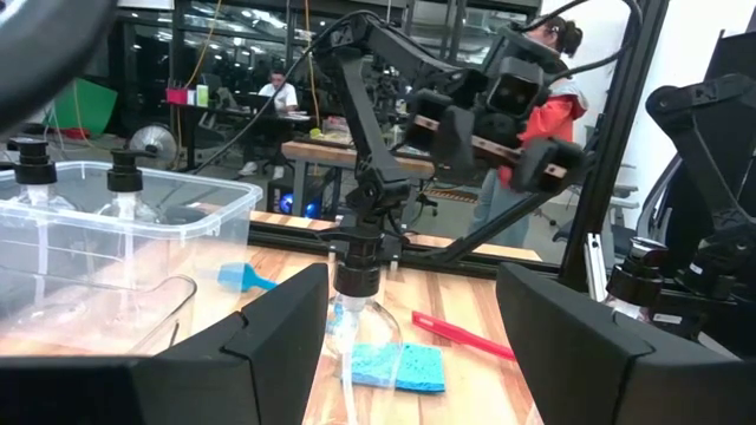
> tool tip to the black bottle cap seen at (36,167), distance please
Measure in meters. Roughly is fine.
0.39 m.
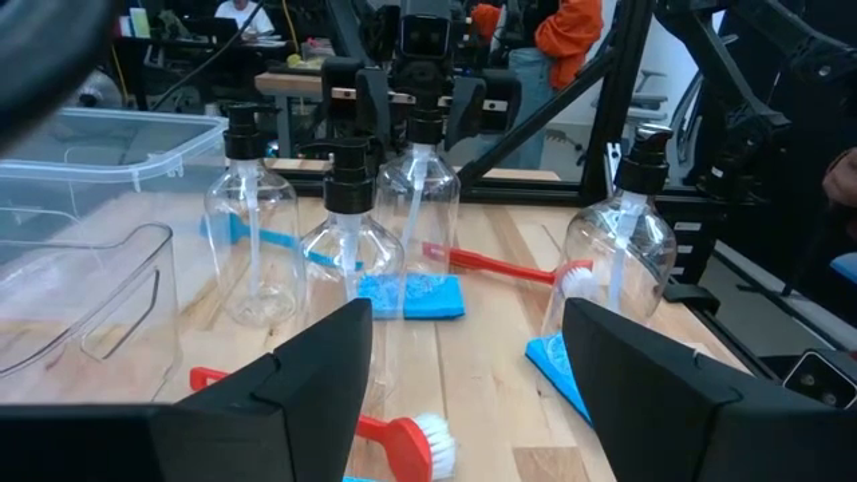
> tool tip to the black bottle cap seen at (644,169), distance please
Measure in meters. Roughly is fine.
0.21 m.
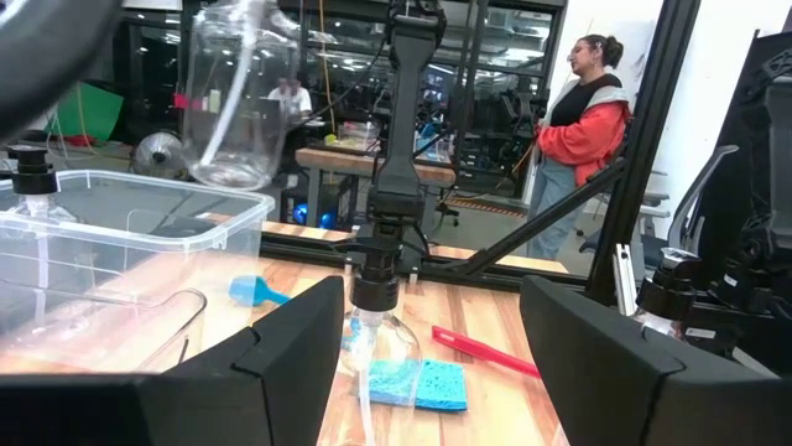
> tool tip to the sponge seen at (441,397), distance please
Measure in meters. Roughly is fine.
0.30 m.
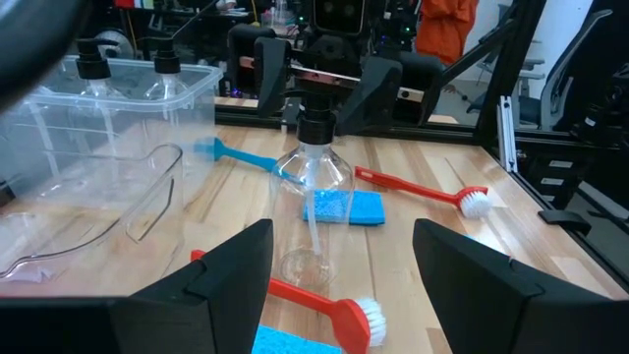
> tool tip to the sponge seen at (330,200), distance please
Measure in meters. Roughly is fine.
0.15 m.
